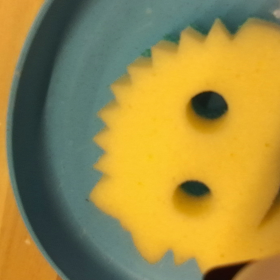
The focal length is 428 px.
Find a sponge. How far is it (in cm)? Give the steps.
Location: (153, 139)
Edges: (174, 261), (261, 20)
Size in pixels = √((261 − 174)² + (261 − 20)²) = 256 px
Actual size ≈ 10.0 cm
Distance = focal length × actual size ÷ size in pixels = 428 × 10.0 ÷ 256 = 16.7 cm
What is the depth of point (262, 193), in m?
0.167
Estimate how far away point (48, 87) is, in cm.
18.6
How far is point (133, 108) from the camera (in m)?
0.161
